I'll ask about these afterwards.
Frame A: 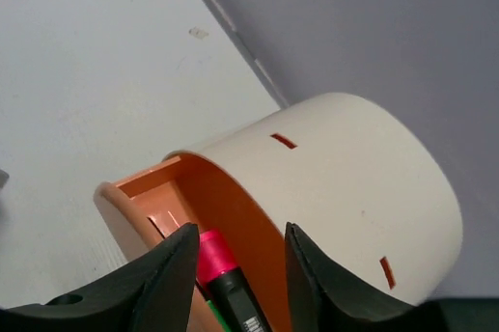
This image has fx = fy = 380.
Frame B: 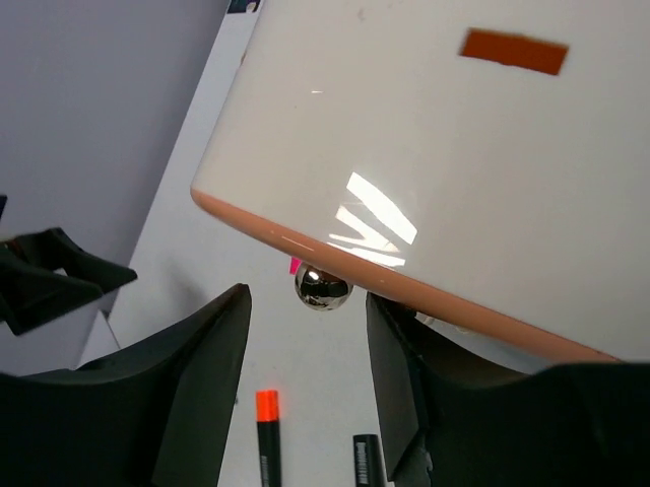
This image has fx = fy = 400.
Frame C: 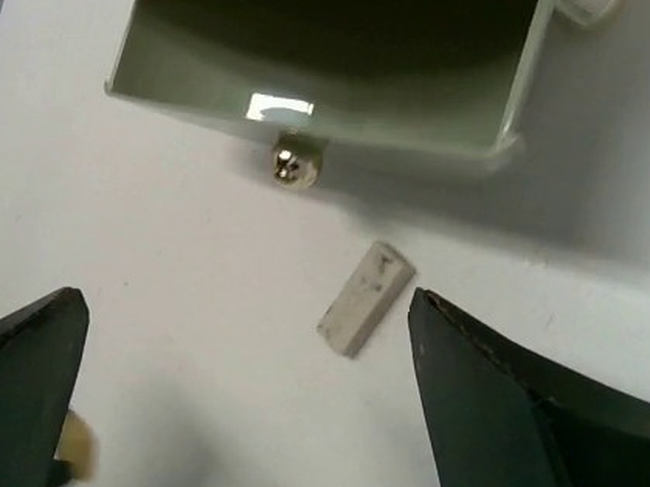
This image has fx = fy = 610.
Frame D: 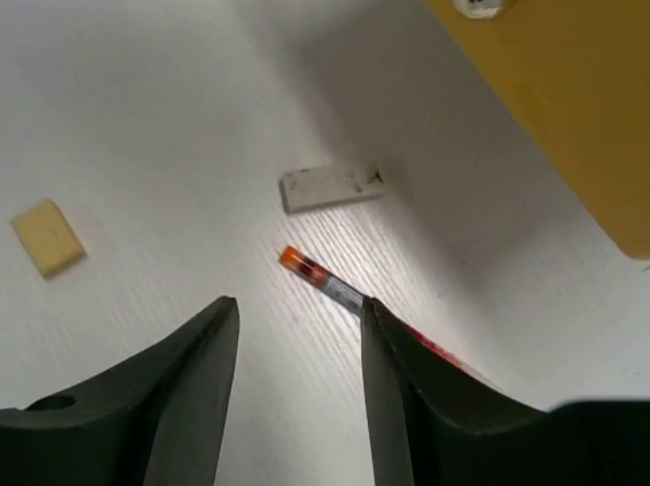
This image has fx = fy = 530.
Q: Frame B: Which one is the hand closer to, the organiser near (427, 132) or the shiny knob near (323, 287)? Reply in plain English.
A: Considering the organiser near (427, 132) and the shiny knob near (323, 287), the one nearest the gripper tips turns out to be the shiny knob.
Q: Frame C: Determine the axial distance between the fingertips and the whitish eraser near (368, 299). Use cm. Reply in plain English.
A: Along the gripper's pointing direction, the whitish eraser near (368, 299) lies ahead of the fingertips by 7.0 cm.
